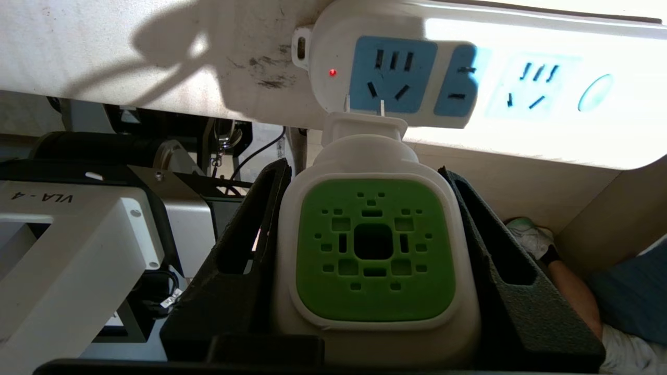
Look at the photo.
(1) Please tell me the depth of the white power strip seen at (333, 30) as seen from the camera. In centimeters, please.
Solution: Close to 15.2 cm.
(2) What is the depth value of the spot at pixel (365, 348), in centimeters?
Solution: About 7.2 cm.
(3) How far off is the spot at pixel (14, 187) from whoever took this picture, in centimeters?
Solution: Approximately 35.3 cm.
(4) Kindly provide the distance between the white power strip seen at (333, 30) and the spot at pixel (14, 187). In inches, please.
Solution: It comes to 16.1 in.
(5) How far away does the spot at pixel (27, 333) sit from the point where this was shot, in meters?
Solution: The camera is 0.273 m from the spot at pixel (27, 333).
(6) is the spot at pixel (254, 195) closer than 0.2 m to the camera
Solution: yes
